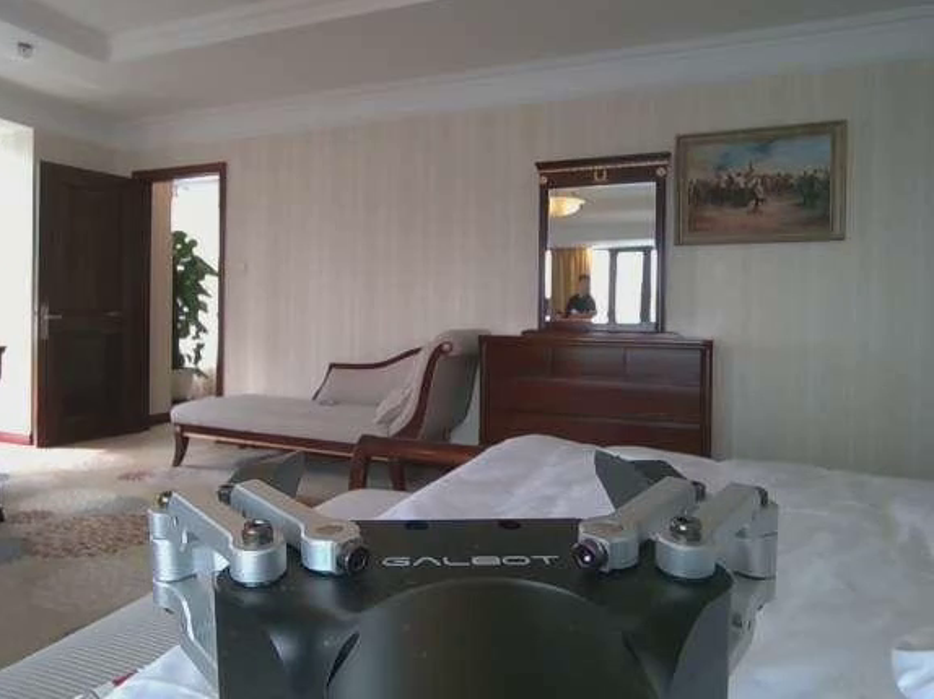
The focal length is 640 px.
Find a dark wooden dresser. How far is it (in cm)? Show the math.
Pixel: (596, 389)
Edge pixels: (481, 391), (710, 395)
Size in pixels = √((710 − 481)² + (395 − 391)²) = 229 px
Real size ≈ 111.3 cm
Distance = focal length × real size ÷ size in pixels = 640 × 111.3 ÷ 229 = 311.1 cm
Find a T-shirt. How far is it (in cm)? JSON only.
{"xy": [581, 304], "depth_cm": 363.4}
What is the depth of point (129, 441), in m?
4.486
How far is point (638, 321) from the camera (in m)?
3.514
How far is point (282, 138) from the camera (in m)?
4.425
